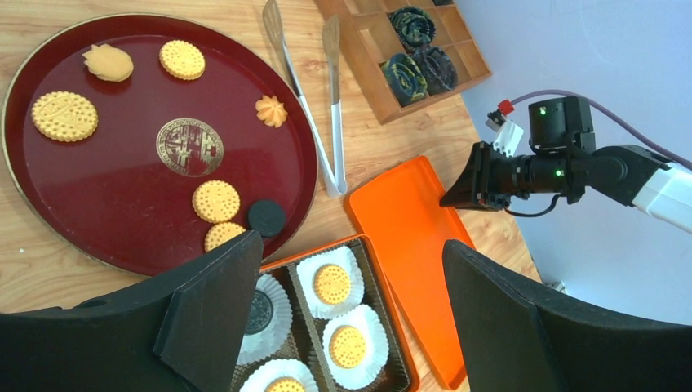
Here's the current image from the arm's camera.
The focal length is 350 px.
In a top-to-bottom list of what's in the photo, would the black cookie at pixel (265, 214) be placed ahead of the golden cookie at pixel (64, 112)? Answer: no
After turning the picture upside down, would the black cookie at pixel (265, 214) end up nearer the top edge than the golden cookie at pixel (64, 112)? Answer: yes
Where would the tan cookie at pixel (215, 198) land, top or bottom, once the image is given a quarter-turn clockwise? Answer: top
Seen by the camera, which item is not farther left, the tan cookie at pixel (215, 198) or the golden cookie at pixel (64, 112)? Answer: the tan cookie
Drawing a vertical line through the golden cookie at pixel (64, 112), how many of the black cookie at pixel (265, 214) and the golden cookie at pixel (64, 112) lie strictly to its left in the picture: none or one? Answer: none
To slide the dark red plate at pixel (107, 185) away from the centre of the photo, which side of it should you push on, left or right? Answer: right
